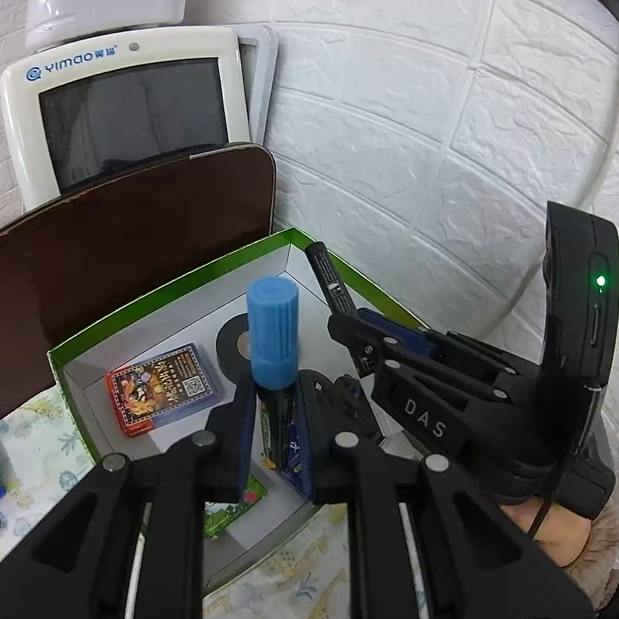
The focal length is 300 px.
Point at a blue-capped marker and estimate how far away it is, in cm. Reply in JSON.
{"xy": [273, 298], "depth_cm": 8.9}
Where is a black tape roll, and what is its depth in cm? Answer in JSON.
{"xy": [233, 342], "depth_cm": 27.0}
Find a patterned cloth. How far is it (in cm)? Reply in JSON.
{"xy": [56, 468], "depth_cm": 17.7}
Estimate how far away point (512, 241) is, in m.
0.16
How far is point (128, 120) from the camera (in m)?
0.17
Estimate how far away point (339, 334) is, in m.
0.17
